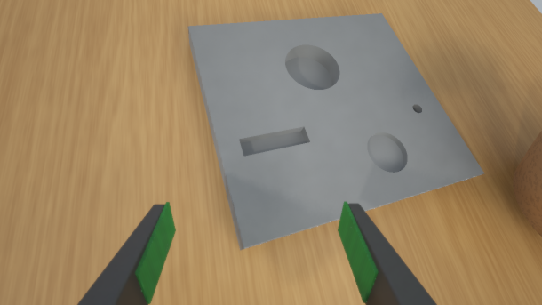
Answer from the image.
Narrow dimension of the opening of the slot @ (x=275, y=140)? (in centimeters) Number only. 1
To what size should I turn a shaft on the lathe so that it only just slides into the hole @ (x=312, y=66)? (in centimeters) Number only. 4
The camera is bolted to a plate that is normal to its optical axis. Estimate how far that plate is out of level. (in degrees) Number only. 26
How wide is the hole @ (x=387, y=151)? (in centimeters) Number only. 3
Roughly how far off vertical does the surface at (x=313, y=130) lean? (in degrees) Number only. 90
